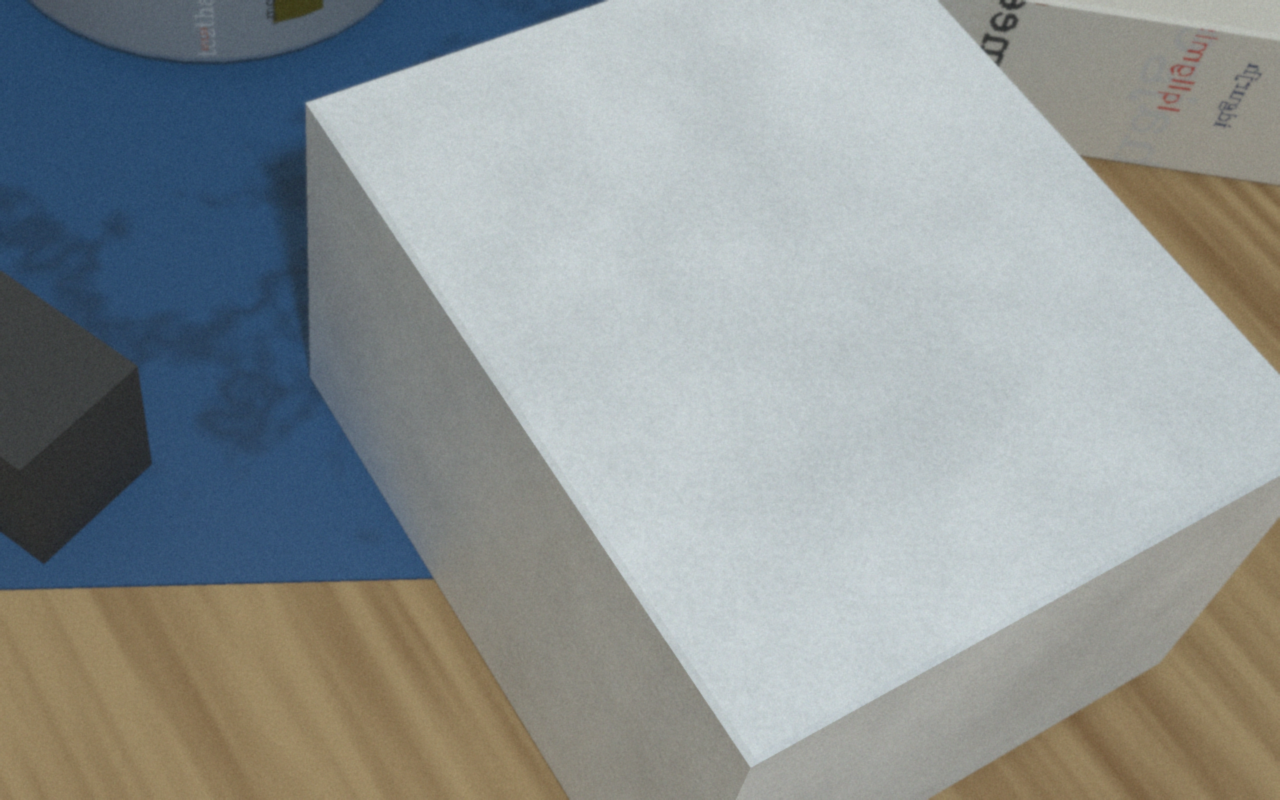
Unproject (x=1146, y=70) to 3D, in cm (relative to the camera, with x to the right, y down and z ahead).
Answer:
(9.5, -6.2, 34.9)

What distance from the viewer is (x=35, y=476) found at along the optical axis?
0.271 meters

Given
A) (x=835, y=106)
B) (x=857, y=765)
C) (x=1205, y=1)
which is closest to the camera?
(x=857, y=765)

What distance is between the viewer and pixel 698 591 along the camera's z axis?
0.223 m

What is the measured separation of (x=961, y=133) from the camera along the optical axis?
273 millimetres

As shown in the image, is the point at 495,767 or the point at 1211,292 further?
the point at 1211,292

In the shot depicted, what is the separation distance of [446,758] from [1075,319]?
114 millimetres

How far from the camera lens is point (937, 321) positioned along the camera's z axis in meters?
0.252

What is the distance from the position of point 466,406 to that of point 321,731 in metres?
0.063

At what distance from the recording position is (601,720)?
0.251m

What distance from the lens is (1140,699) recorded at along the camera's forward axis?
0.995ft

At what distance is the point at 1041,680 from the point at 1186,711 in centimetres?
5.2

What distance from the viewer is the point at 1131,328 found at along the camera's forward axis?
0.256 metres

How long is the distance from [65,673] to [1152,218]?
22.0 centimetres

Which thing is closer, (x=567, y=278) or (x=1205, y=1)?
(x=567, y=278)

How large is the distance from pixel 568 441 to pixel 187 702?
8.6 centimetres

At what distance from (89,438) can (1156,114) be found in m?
0.209

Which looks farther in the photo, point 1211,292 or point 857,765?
point 1211,292

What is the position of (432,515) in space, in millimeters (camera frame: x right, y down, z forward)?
(-32, 18, 283)

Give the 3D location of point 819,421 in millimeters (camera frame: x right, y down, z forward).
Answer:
(23, 3, 240)

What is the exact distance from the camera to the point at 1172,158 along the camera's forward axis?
14.50 inches

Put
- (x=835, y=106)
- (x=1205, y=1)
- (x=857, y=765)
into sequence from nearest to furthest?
1. (x=857, y=765)
2. (x=835, y=106)
3. (x=1205, y=1)

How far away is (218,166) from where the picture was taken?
0.339 metres
